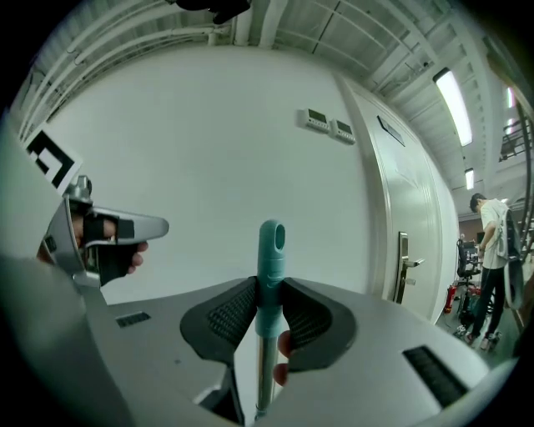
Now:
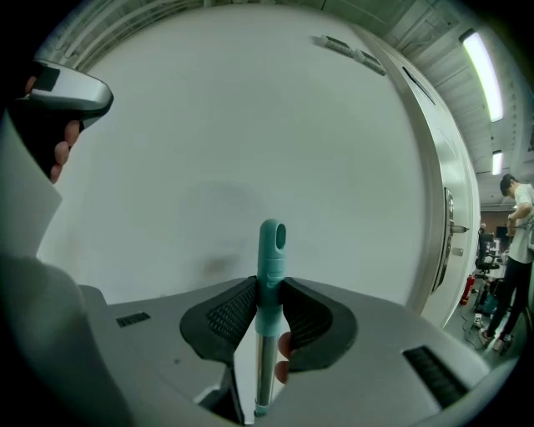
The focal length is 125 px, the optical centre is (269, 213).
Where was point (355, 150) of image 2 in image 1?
[309, 235]
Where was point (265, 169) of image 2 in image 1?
[254, 252]
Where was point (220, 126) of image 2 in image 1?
[229, 221]
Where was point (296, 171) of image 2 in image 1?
hidden
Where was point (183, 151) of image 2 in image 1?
[207, 235]
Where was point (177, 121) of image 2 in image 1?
[200, 209]
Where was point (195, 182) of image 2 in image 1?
[215, 256]
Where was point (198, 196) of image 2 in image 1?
[217, 264]
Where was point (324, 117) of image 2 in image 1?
[293, 213]
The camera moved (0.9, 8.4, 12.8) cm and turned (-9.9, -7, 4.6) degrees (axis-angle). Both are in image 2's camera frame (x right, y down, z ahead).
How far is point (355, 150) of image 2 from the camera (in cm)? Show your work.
In image 1: (309, 235)
Lens distortion: too large to triangulate
Estimated depth ≈ 14.9 cm
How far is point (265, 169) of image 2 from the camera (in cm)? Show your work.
In image 1: (254, 252)
Lens distortion: small
With the camera's turn undone = (254, 252) rotated by (9.9, 7, -4.6) degrees = (272, 230)
Shift in y = 230 - 169 = 61 px
Pixels from centre = 230 - 213 = 17 px
Depth = (focal length · move down - pixels from centre · move ahead) / shift = (125 · 8.4 - 17 · 12.8) / 61 = (1050 - 217.6) / 61 = 832.4 / 61 = 13.6 cm
